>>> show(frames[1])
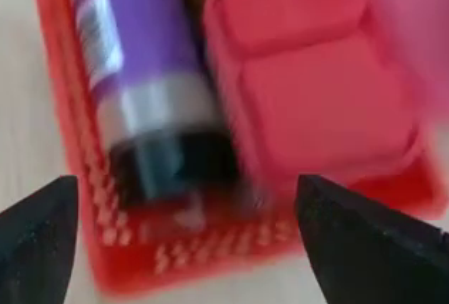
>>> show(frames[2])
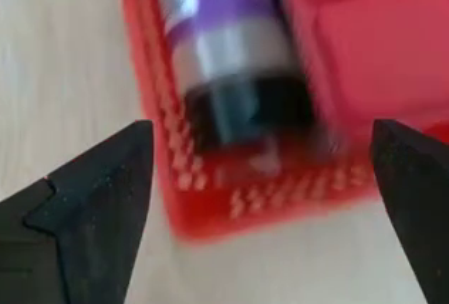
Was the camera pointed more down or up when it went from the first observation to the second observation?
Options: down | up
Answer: down
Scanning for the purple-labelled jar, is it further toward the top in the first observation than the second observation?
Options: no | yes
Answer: no
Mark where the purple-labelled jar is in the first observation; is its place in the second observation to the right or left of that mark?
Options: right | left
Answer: right
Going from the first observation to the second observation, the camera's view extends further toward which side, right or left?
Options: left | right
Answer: left
